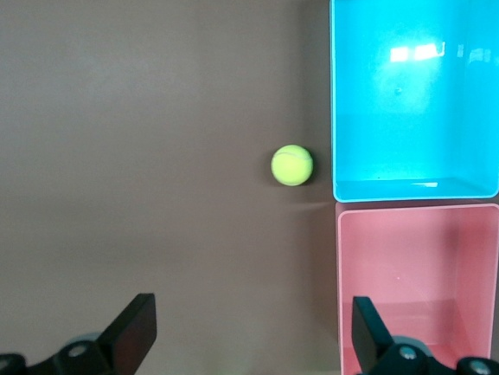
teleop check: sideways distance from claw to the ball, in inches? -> right 1.4 in
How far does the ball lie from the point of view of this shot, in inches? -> 20.7 in
